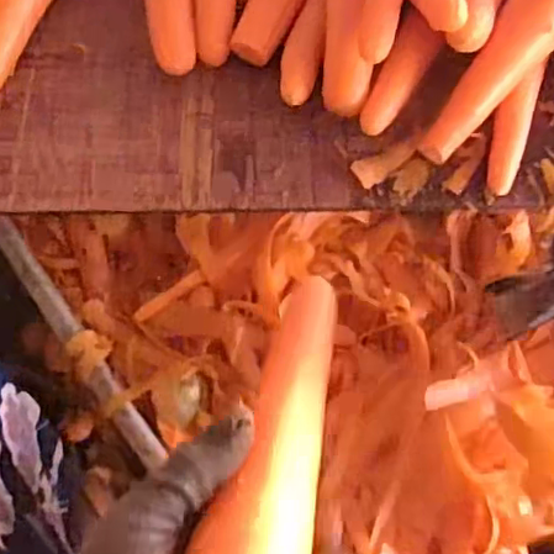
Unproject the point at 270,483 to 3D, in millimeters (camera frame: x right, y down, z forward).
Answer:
(-2, 87, 328)

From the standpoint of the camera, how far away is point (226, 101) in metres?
0.541

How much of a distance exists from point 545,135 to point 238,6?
0.846ft

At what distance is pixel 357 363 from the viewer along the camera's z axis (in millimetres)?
572

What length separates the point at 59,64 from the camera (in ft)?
1.805

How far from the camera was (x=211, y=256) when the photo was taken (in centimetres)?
56.7

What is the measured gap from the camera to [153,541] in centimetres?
31.1

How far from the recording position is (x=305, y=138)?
527 mm

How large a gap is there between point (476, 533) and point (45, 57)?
1.483 feet

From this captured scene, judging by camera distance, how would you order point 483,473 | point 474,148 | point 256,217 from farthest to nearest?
point 256,217 → point 474,148 → point 483,473

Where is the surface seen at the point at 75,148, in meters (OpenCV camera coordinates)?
(-0.143, -0.093, 0.526)

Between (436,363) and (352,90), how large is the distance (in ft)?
0.687

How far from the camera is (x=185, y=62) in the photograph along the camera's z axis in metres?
0.539

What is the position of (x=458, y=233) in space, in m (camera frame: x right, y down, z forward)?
(0.147, -0.035, 0.579)

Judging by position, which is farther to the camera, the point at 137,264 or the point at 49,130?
the point at 137,264

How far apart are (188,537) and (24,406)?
16.1 cm

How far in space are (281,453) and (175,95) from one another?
12.12 inches

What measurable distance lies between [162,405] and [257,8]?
11.92 inches

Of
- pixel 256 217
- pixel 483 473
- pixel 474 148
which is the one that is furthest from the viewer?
pixel 256 217

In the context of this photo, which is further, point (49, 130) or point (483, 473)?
point (49, 130)

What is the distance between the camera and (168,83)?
0.544 m

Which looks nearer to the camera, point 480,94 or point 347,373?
point 480,94

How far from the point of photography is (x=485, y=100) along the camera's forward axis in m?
0.494
